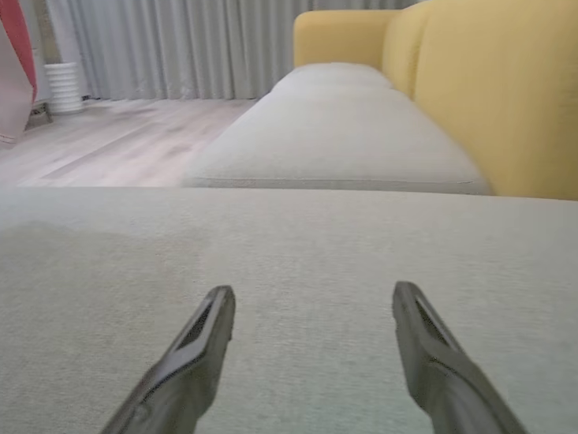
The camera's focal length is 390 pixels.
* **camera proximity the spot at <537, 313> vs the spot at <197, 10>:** the spot at <537, 313>
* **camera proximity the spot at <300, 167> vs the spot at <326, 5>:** the spot at <300, 167>
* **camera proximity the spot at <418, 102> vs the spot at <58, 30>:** the spot at <418, 102>
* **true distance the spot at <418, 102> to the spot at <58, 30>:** 328 centimetres
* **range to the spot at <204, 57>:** 378 centimetres
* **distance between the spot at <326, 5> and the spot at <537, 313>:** 377 centimetres
